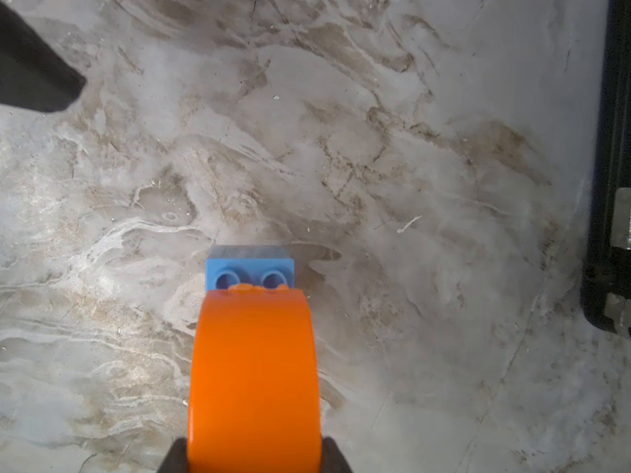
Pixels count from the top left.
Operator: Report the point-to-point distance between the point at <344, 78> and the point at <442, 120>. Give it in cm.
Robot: 6.6
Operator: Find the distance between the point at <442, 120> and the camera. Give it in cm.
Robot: 23.8
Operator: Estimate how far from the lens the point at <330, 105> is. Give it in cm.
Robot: 22.1
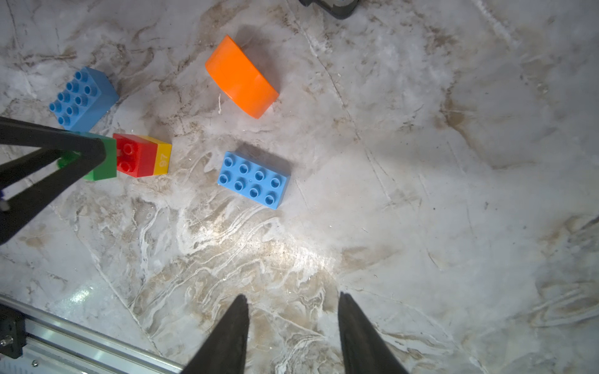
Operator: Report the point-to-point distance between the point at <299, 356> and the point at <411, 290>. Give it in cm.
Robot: 14.1
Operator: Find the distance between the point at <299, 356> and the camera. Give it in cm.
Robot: 23.9
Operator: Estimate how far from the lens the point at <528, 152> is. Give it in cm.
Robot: 17.3
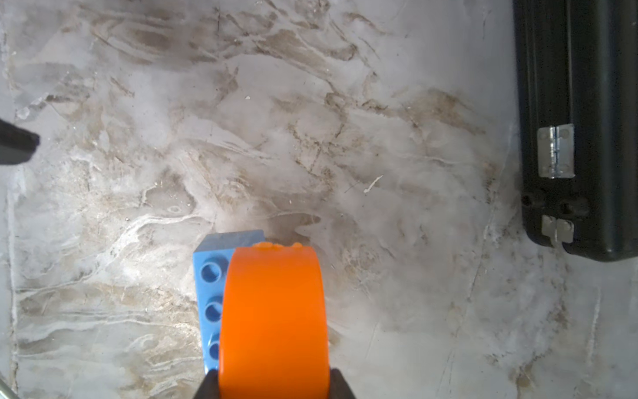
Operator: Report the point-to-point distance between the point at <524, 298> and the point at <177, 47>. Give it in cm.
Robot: 33.1
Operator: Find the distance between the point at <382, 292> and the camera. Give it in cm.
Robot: 24.3
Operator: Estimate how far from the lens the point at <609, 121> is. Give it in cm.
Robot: 20.0
